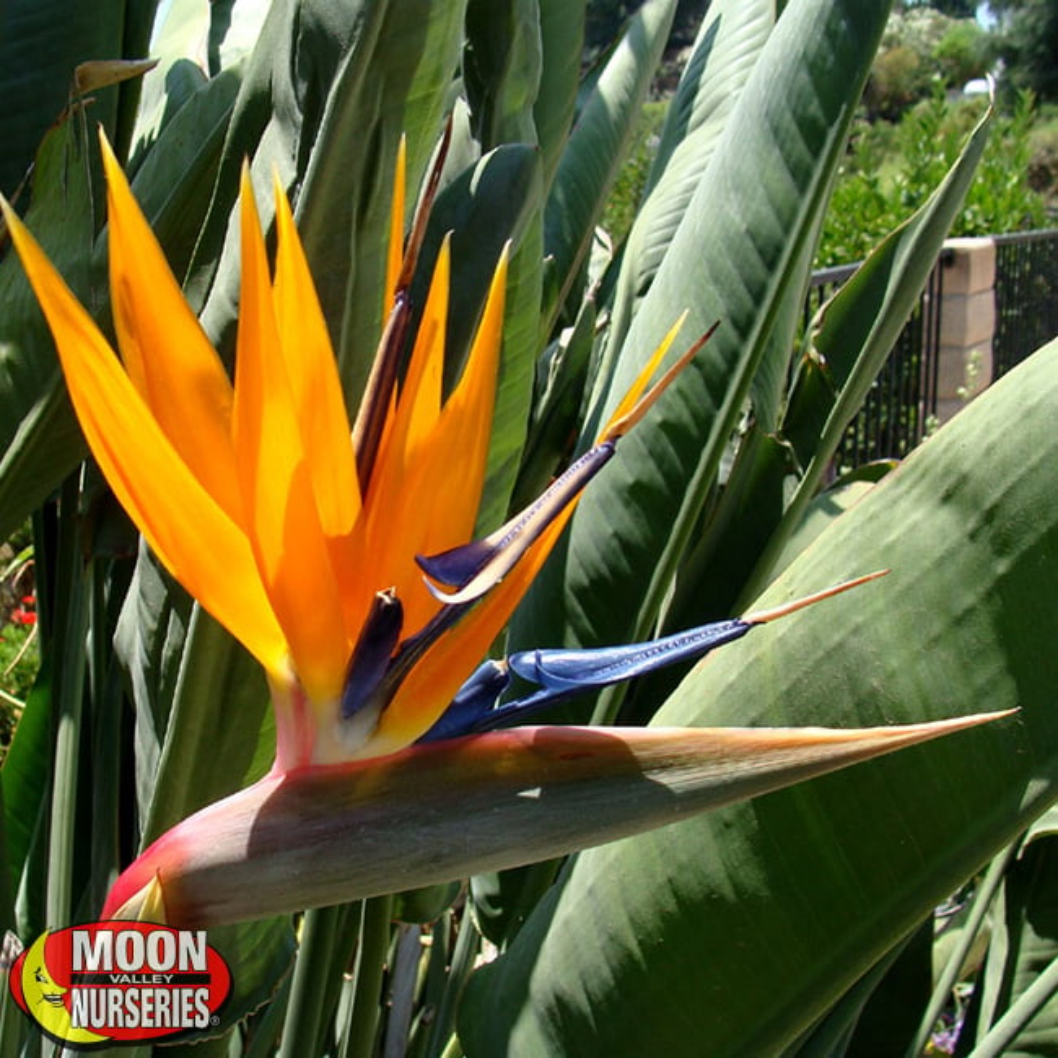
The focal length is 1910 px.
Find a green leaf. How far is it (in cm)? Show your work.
Pixel: (861, 339)
Endpoints: (744, 598), (988, 114)
Apparent size = sqrt((988 - 744)^2 + (598 - 114)^2) = 542 px
Actual size: about 27.0 cm
Depth = focal length * actual size / apparent size = 1910 * 27.0 / 542 = 95.1 cm
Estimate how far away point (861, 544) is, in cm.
69.1
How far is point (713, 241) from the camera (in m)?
0.867
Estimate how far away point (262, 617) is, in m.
0.600
